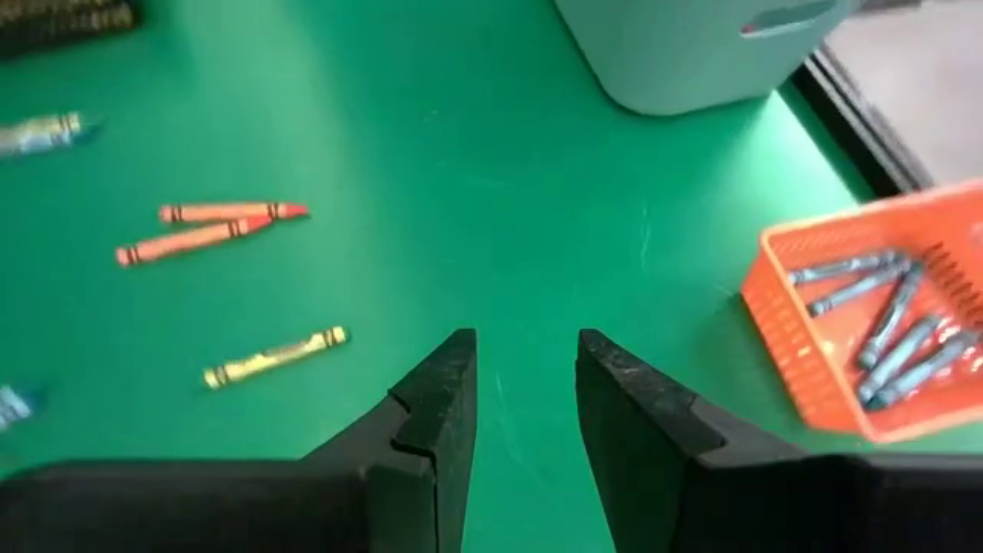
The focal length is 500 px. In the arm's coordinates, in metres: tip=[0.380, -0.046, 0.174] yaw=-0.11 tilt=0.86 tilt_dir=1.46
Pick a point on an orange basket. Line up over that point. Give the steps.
Orange basket: at (926, 223)
Going straight down, the gripper lands at: (508, 466)
Gap right in the image: about 0.256 m
Gap up in the image: about 0.135 m
Image right, in the arm's axes = (cos(yaw), sin(yaw)) = (cos(-0.11), sin(-0.11)) = (0.994, -0.110)
Image up, in the arm's axes = (-sin(yaw), cos(yaw)) = (0.110, 0.994)
Move = gap right * image right + gap up * image up = 0.256 * (0.994, -0.110) + 0.135 * (0.110, 0.994) = (0.269, 0.106) m
New position = tip + move = (0.380, -0.046) + (0.269, 0.106) = (0.649, 0.060) m
Distance to move = sqrt(0.269^2 + 0.106^2) = 0.289 m
Already lined up (within 0.02 m)? 0.289 >= 0.02, so no
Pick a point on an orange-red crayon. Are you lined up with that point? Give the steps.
Orange-red crayon: at (155, 248)
Going straight down, the gripper lands at: (508, 466)
Gap right in the image: about -0.218 m
Gap up in the image: about 0.125 m
Image right, in the arm's axes = (cos(yaw), sin(yaw)) = (cos(-0.11), sin(-0.11)) = (0.994, -0.110)
Image up, in the arm's axes = (-sin(yaw), cos(yaw)) = (0.110, 0.994)
Move = gap right * image right + gap up * image up = -0.218 * (0.994, -0.110) + 0.125 * (0.110, 0.994) = (-0.203, 0.148) m
New position = tip + move = (0.380, -0.046) + (-0.203, 0.148) = (0.177, 0.102) m
Distance to move = sqrt((-0.203)^2 + 0.148^2) = 0.251 m
Lined up (within 0.02 m)? 0.251 >= 0.02, so no
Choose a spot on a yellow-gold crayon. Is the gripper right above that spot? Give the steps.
Yellow-gold crayon: at (234, 370)
Going straight down, the gripper lands at: (508, 466)
Gap right in the image: about -0.152 m
Gap up in the image: about 0.049 m
Image right, in the arm's axes = (cos(yaw), sin(yaw)) = (cos(-0.11), sin(-0.11)) = (0.994, -0.110)
Image up, in the arm's axes = (-sin(yaw), cos(yaw)) = (0.110, 0.994)
Move = gap right * image right + gap up * image up = -0.152 * (0.994, -0.110) + 0.049 * (0.110, 0.994) = (-0.146, 0.065) m
New position = tip + move = (0.380, -0.046) + (-0.146, 0.065) = (0.234, 0.019) m
Distance to move = sqrt((-0.146)^2 + 0.065^2) = 0.160 m
Lined up (within 0.02 m)? 0.160 >= 0.02, so no
